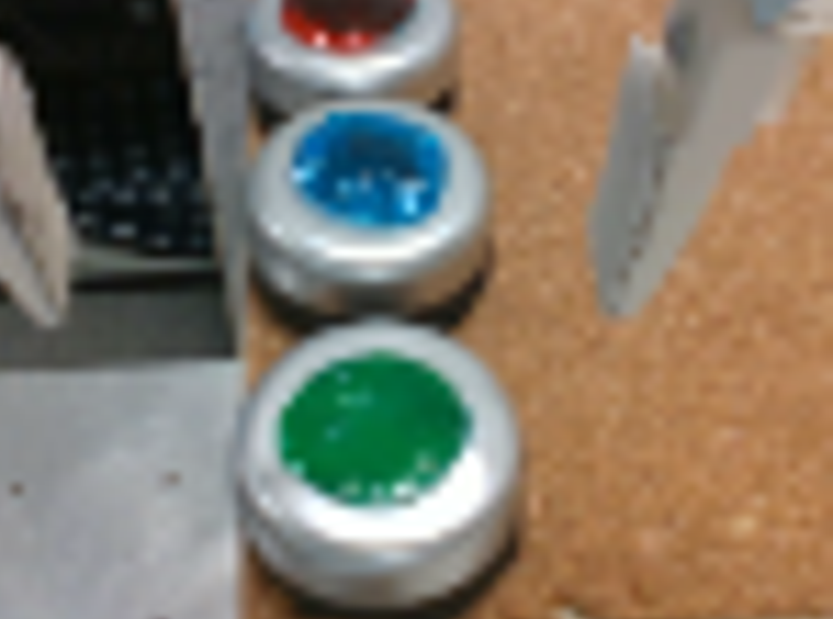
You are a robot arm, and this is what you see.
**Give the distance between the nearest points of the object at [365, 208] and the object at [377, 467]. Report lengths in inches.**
0.6 inches.

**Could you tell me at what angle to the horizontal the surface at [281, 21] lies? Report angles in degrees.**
16 deg.

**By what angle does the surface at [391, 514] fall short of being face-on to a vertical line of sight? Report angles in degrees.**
27 deg.

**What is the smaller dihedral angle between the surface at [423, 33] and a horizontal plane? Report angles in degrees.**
15 deg.

